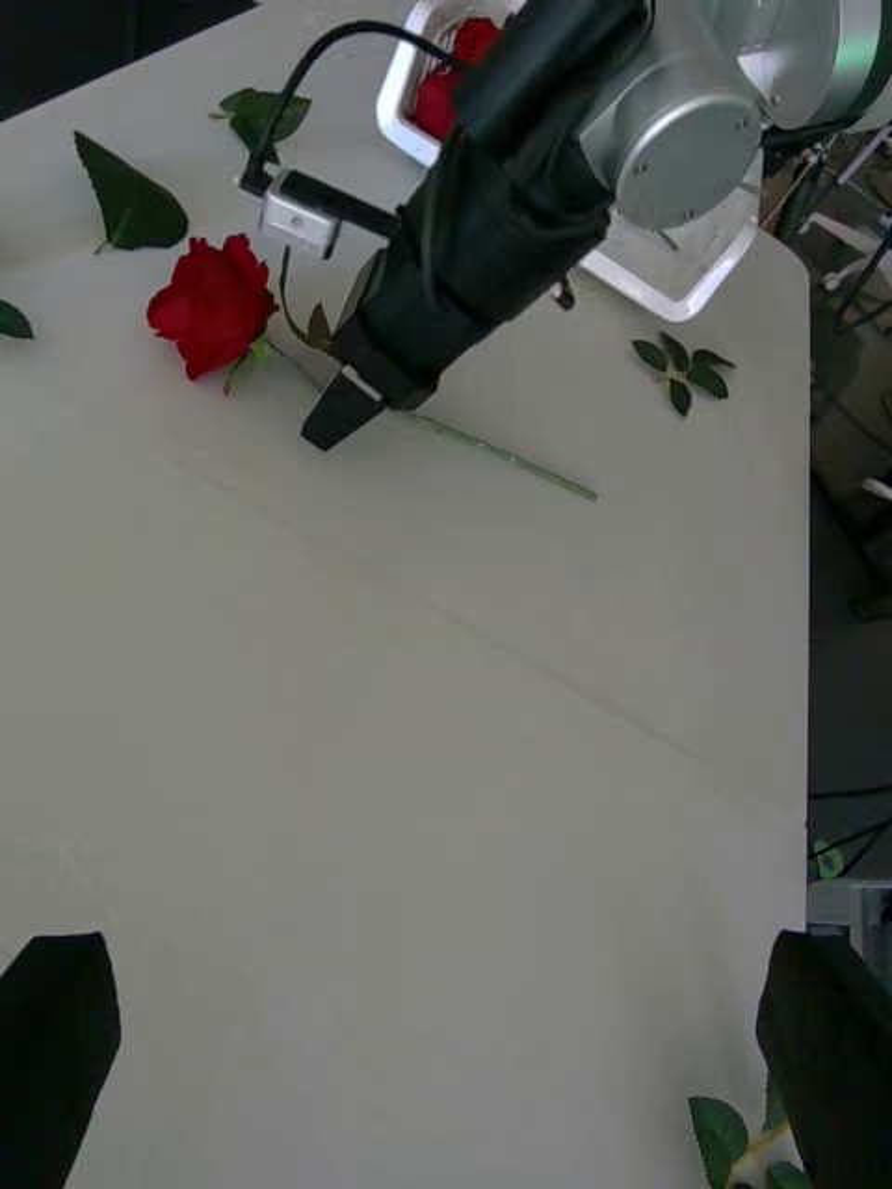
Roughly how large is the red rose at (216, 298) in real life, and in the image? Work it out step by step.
Real span ≈ 7.6 cm
Opposite edges: (163, 337), (264, 264)
Apparent span = √((264 - 163)² + (337 - 264)²) = 125 px
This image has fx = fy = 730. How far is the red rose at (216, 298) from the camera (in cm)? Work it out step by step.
Depth = focal length · real span / apparent span = 730 · 7.6 / 125 = 44.4 cm
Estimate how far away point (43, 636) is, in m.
0.350
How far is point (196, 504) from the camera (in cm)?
42.2
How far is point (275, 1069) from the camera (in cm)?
30.1
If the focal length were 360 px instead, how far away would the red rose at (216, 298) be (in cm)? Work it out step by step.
Depth = focal length · real span / apparent span = 360 · 7.6 / 125 = 21.9 cm
